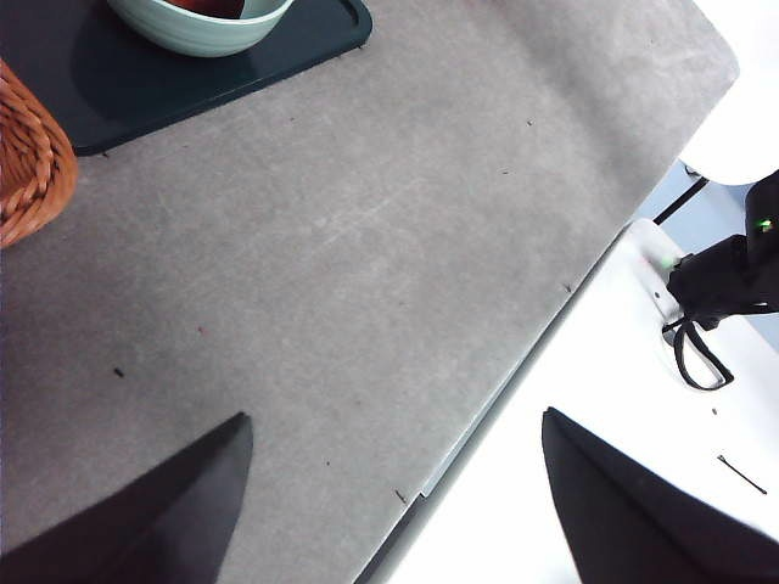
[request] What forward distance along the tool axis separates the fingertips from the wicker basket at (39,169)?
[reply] Looks like 12.1 centimetres.
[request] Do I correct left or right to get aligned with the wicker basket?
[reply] left
